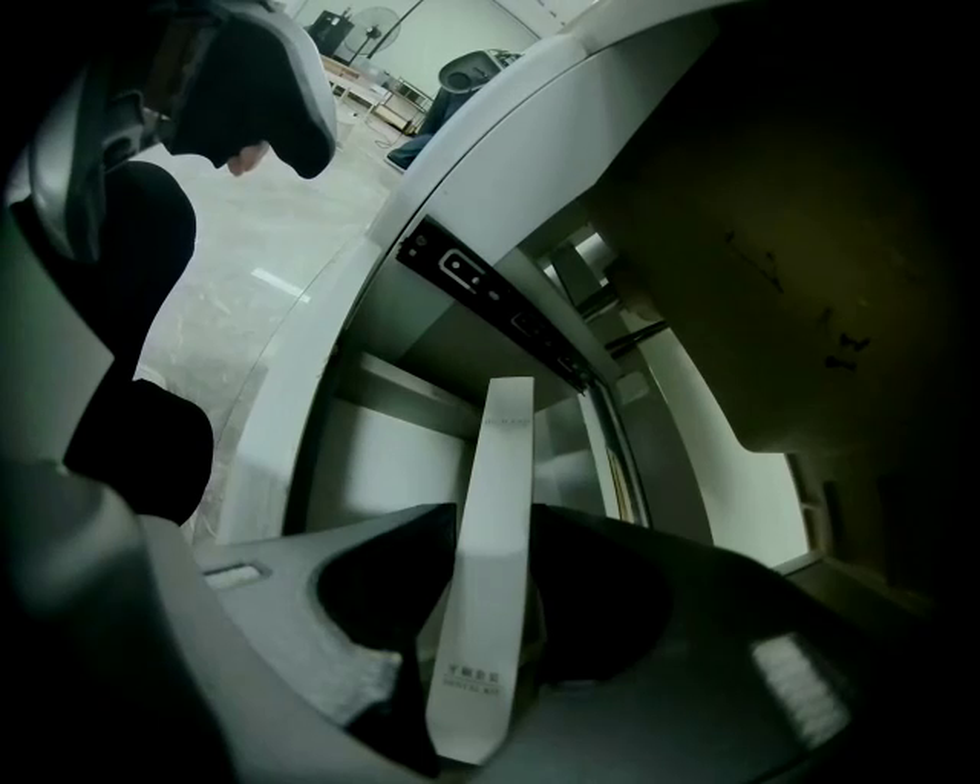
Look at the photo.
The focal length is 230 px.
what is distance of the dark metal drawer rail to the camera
13.8 cm
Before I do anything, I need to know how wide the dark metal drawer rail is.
2.9 cm
